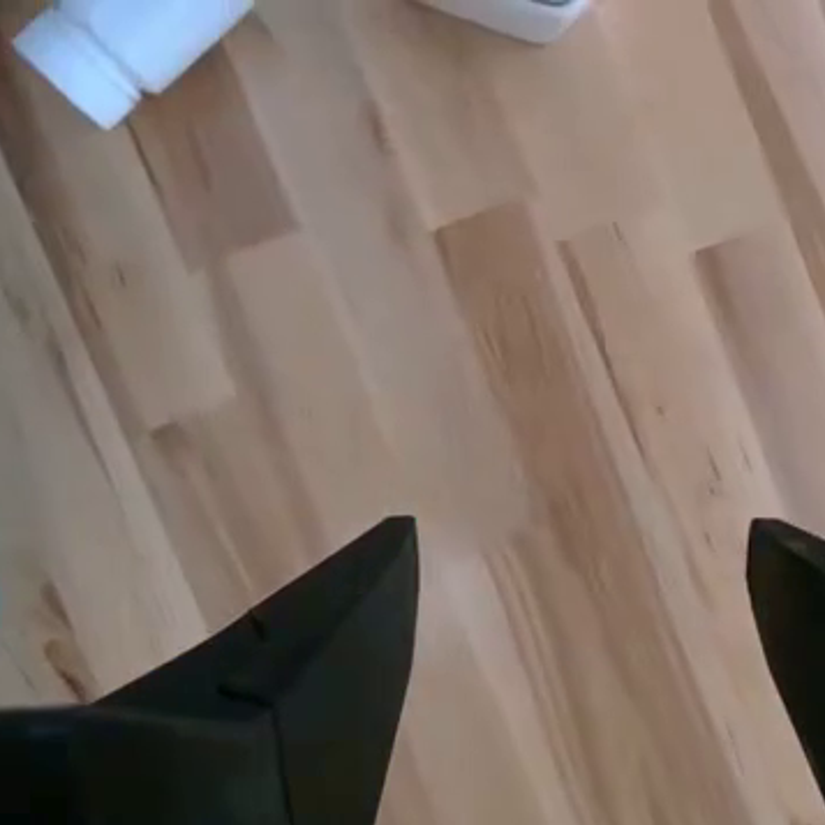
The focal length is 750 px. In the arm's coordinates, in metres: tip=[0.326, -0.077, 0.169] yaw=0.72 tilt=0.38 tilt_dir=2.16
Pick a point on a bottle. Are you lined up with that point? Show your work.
Bottle: pixel (112, 47)
Spot straight below the gripper: (528, 473)
Gap right in the picture ≈ -0.137 m
Gap up in the picture ≈ 0.140 m
Picture right, in the arm's axes = (cos(yaw), sin(yaw)) = (cos(0.72), sin(0.72)) = (0.752, 0.659)
Picture up, in the arm's axes = (-sin(yaw), cos(yaw)) = (-0.659, 0.752)
Move = gap right × picture right + gap up × picture up = -0.137 × (0.752, 0.659) + 0.140 × (-0.659, 0.752) = (-0.195, 0.015) m
New position = tip + move = (0.326, -0.077) + (-0.195, 0.015) = (0.131, -0.062) m
Length of the move = √((-0.195)² + 0.015²) = 0.196 m
Lined up (within 0.02 m)? 0.196 ≥ 0.02, so no
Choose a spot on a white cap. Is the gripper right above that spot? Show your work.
White cap: pixel (56, 45)
Spot straight below the gripper: (528, 473)
Gap right in the picture ≈ -0.154 m
Gap up in the picture ≈ 0.139 m
Picture right, in the arm's axes = (cos(yaw), sin(yaw)) = (cos(0.72), sin(0.72)) = (0.752, 0.659)
Picture up, in the arm's axes = (-sin(yaw), cos(yaw)) = (-0.659, 0.752)
Move = gap right × picture right + gap up × picture up = -0.154 × (0.752, 0.659) + 0.139 × (-0.659, 0.752) = (-0.207, 0.003) m
New position = tip + move = (0.326, -0.077) + (-0.207, 0.003) = (0.119, -0.074) m
Length of the move = √((-0.207)² + 0.003²) = 0.207 m
Lined up (within 0.02 m)? 0.207 ≥ 0.02, so no
